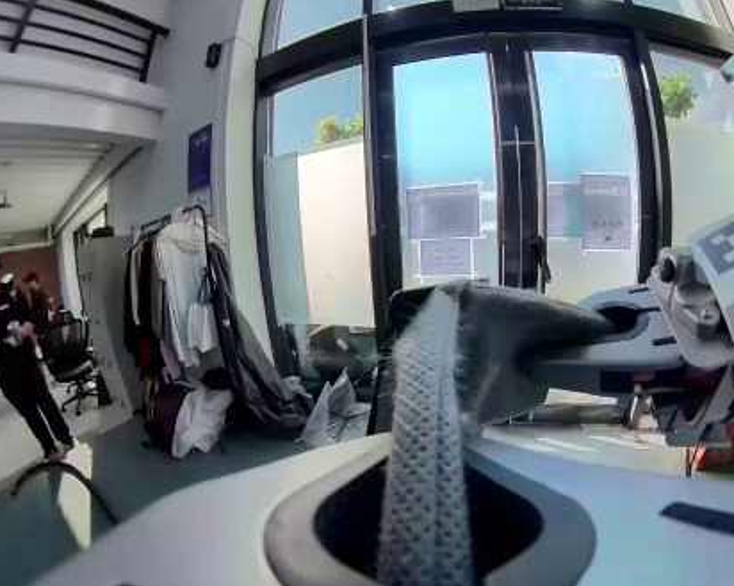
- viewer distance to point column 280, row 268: 82 in.
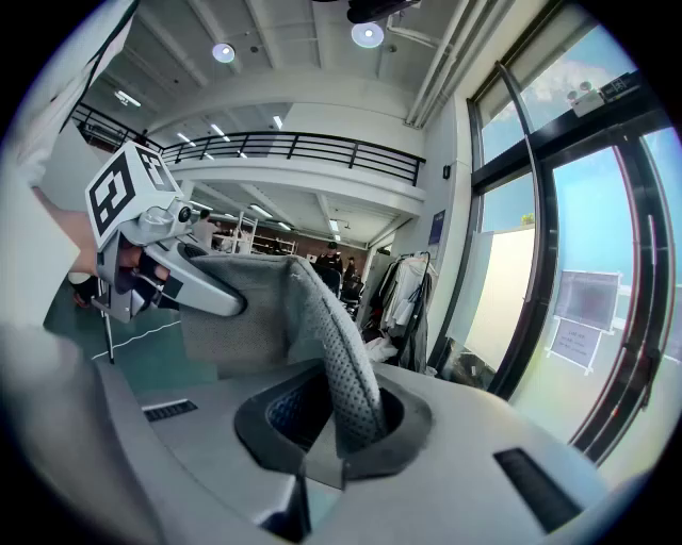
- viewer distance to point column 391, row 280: 77 in.
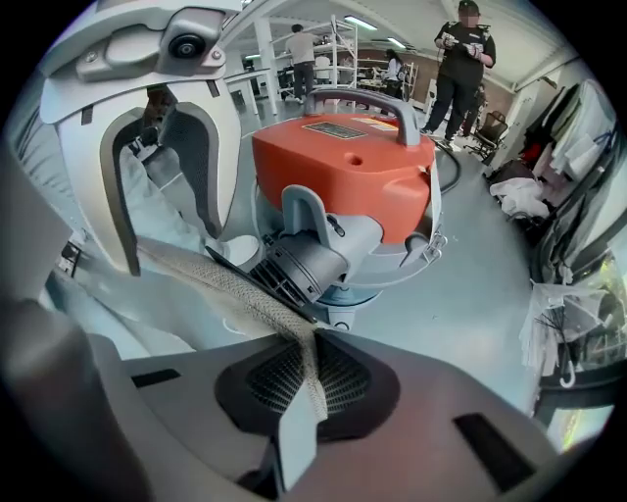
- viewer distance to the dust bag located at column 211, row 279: 4 in.
